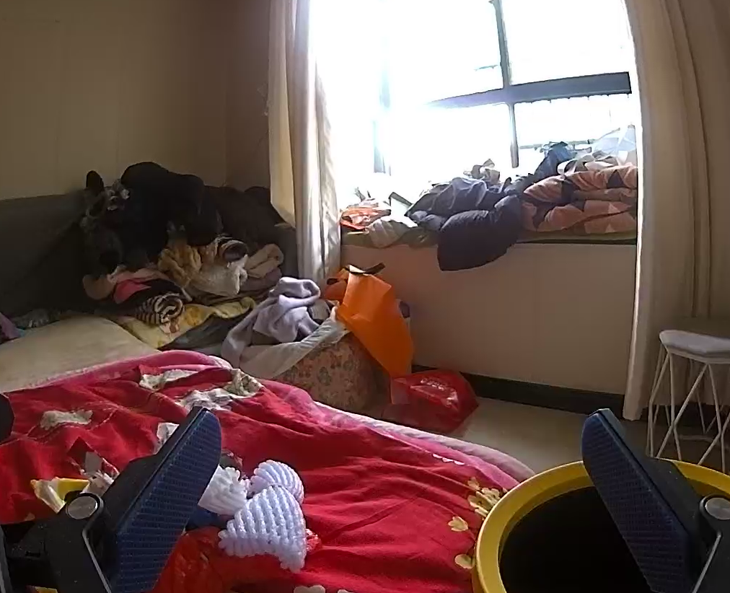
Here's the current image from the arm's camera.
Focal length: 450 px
The straight-line distance between the foam netting @ (262, 514) and the point at (357, 430) is 233 mm.
In this photo, of the foam netting @ (262, 514) and the yellow-rimmed black bin @ (607, 575), the one closer to the camera is the foam netting.
Depth comparison of the point at (302, 4) and the point at (357, 430): the farther is the point at (302, 4).
